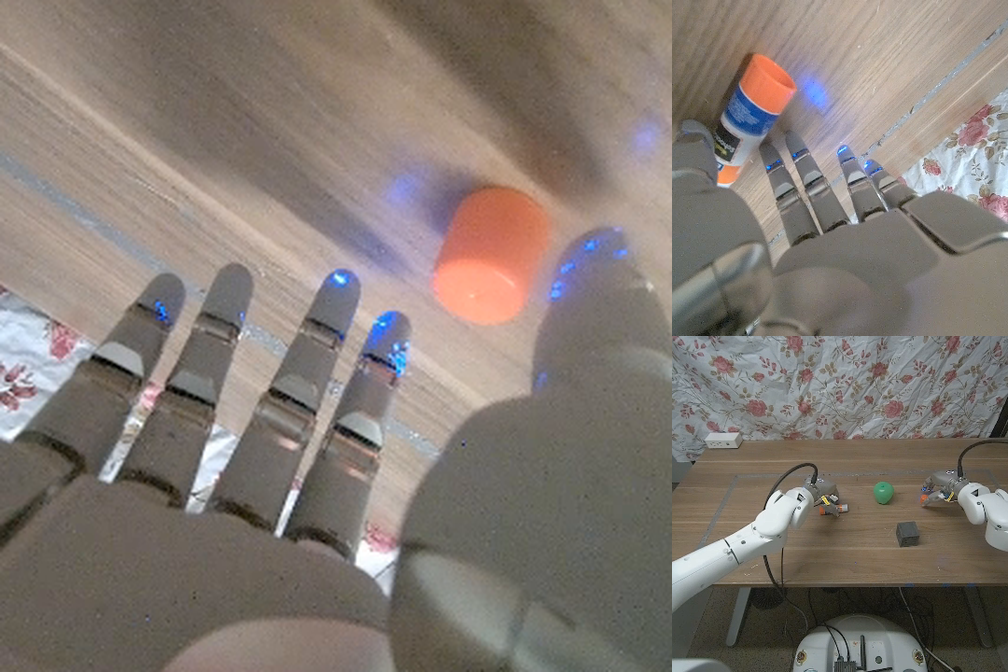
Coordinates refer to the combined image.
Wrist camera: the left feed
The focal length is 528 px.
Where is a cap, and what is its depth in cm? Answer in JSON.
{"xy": [489, 248], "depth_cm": 14.0}
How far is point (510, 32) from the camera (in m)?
0.113
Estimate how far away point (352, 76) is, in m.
0.141
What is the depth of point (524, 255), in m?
0.140
